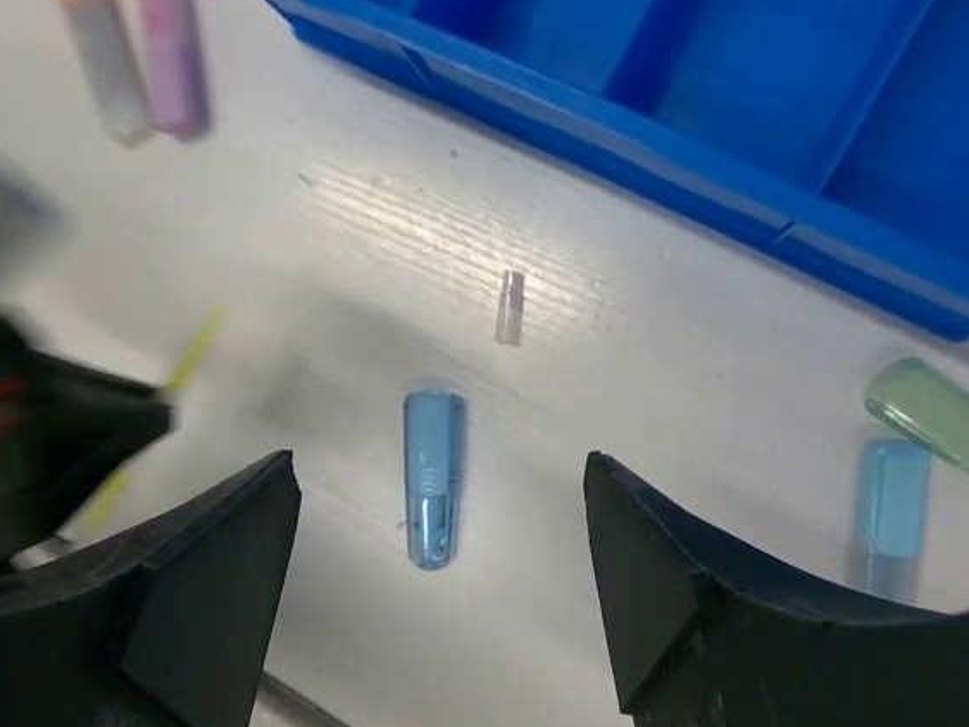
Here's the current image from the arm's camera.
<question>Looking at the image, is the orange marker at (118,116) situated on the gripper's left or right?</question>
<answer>left</answer>
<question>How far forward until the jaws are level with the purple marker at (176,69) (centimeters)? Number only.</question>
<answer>25.3</answer>
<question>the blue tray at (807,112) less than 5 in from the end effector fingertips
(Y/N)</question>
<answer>N.</answer>
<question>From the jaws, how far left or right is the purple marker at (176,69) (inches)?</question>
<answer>5.5 to the left</answer>
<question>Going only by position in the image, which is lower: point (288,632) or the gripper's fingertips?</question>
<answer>Point (288,632).</answer>
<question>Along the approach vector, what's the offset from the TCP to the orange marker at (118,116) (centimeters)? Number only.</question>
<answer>25.1</answer>
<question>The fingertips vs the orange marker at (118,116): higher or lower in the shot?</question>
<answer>Lower.</answer>
